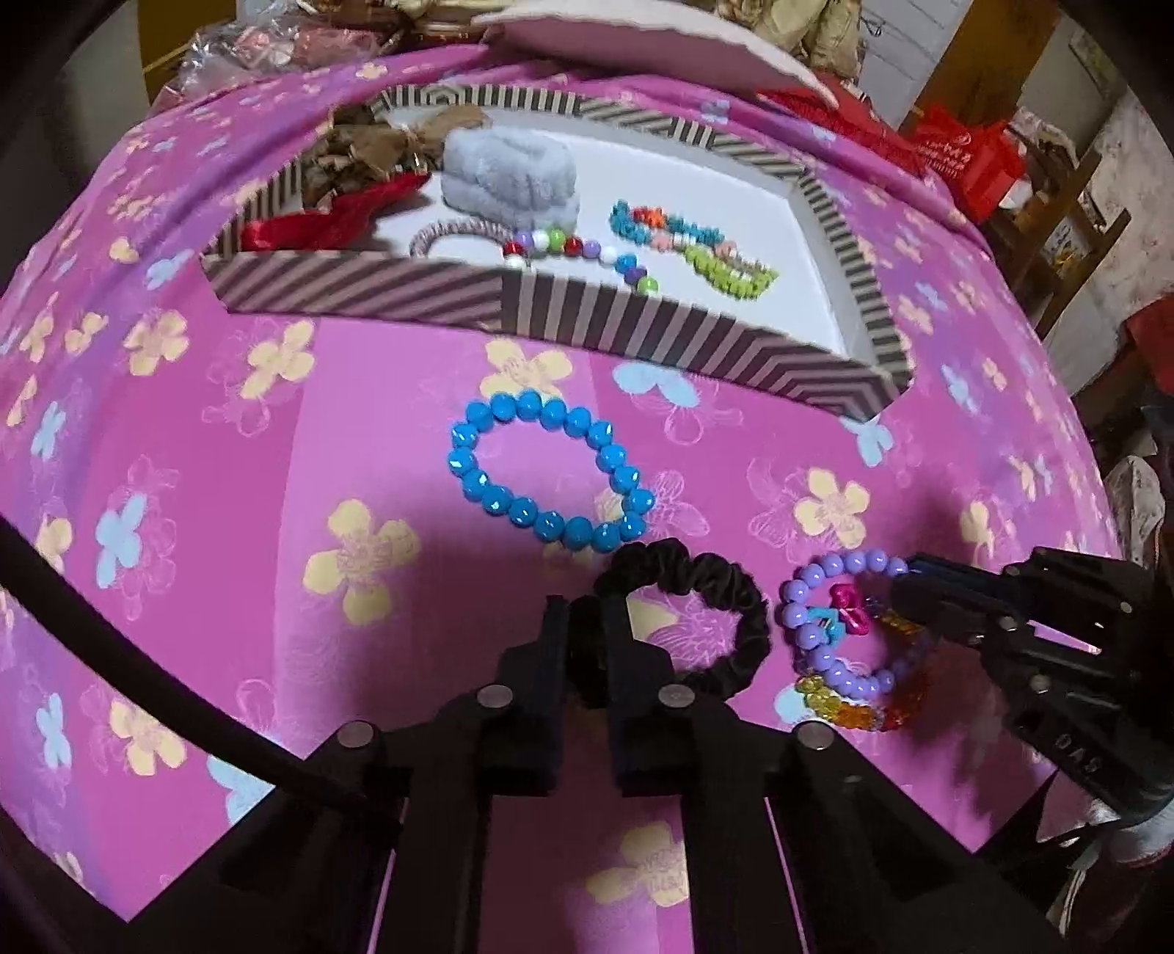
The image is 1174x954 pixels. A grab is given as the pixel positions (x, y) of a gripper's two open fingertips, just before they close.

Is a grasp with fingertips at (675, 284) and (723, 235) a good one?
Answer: Yes

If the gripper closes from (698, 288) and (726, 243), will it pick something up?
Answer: Yes

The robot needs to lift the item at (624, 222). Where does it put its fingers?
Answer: [[685, 300], [748, 247]]

